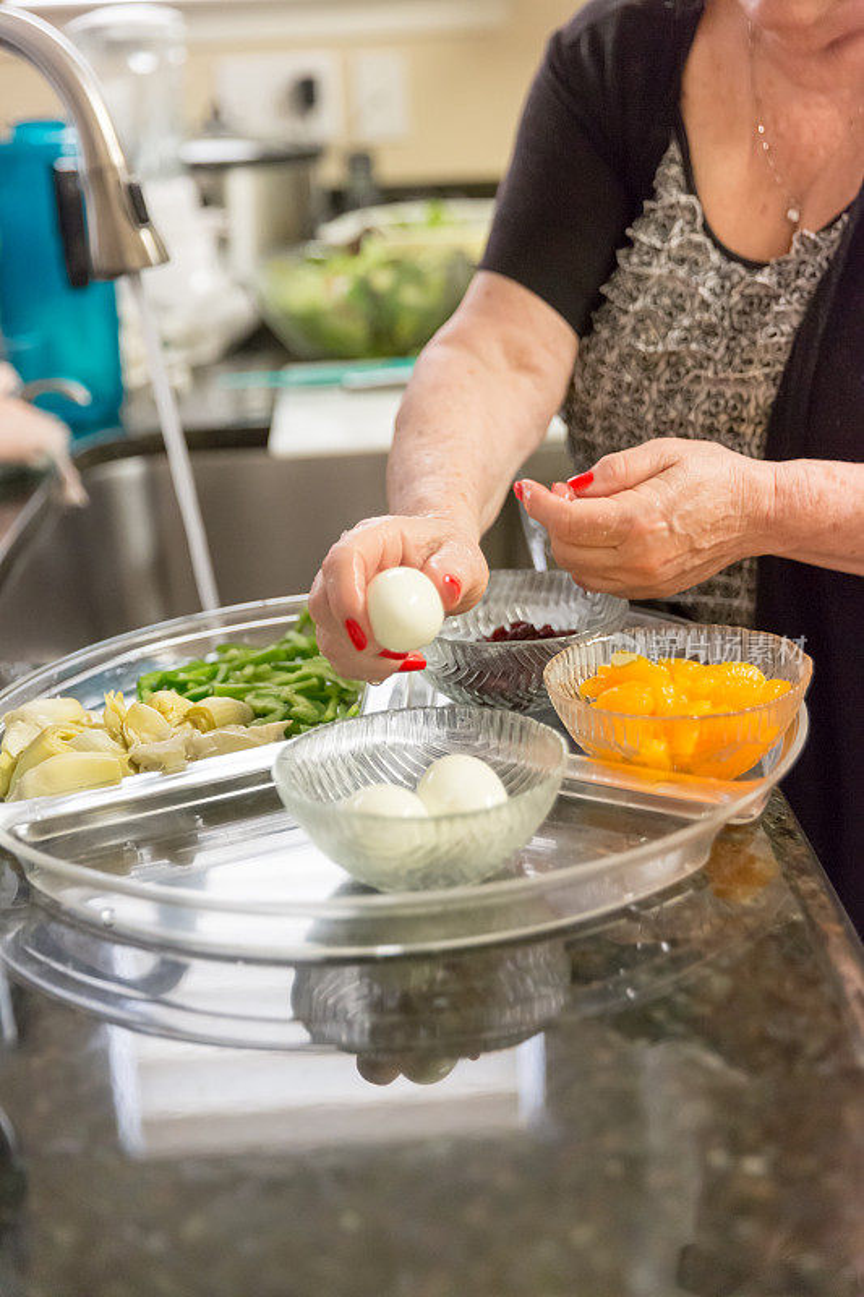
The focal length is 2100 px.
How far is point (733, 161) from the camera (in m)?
1.296
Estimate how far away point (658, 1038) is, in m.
0.853
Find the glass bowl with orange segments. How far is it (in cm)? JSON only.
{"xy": [680, 694], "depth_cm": 102.7}
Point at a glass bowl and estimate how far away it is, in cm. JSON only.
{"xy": [406, 762], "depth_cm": 103.2}
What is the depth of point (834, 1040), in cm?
84.5
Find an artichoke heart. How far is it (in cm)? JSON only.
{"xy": [68, 775], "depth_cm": 102.9}
